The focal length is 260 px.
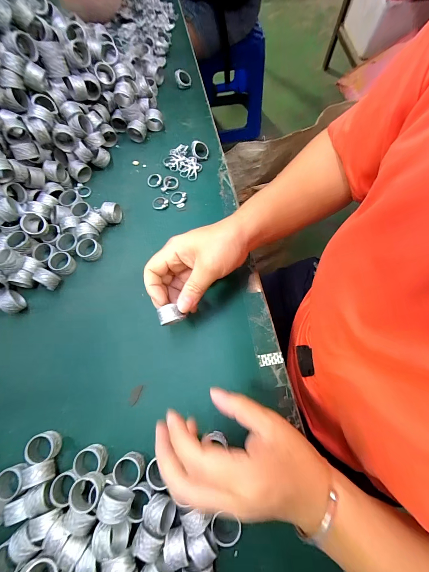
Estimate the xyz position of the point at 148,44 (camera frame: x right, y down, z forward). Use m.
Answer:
(-0.121, -0.444, 0.471)

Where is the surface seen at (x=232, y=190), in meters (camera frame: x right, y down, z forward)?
(0.026, -0.141, 0.377)

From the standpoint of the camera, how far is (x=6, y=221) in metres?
0.32

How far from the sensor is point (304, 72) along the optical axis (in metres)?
1.26

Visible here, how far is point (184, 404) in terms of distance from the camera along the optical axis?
0.28m

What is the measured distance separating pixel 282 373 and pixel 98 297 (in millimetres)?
244

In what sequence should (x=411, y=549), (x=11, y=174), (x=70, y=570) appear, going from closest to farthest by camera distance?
(x=411, y=549), (x=70, y=570), (x=11, y=174)

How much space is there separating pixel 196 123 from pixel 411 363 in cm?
44.0

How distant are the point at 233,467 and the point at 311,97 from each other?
1.61 metres

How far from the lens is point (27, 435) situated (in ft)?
0.91

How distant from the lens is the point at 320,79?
1.28 meters

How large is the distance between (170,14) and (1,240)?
1.831ft

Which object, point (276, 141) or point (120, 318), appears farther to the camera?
point (276, 141)

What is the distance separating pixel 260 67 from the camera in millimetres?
1041

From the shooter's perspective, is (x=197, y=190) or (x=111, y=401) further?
(x=197, y=190)

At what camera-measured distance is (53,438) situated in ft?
0.87

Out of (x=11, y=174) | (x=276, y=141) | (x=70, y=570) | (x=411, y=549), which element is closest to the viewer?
(x=411, y=549)

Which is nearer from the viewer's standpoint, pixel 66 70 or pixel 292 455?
pixel 292 455

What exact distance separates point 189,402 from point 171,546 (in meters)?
0.12

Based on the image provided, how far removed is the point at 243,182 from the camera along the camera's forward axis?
1.925 ft

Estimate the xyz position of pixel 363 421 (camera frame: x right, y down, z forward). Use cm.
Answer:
(12.1, 11.0, 20.8)

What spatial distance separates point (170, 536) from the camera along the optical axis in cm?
22.6

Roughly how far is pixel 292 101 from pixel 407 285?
4.733 feet
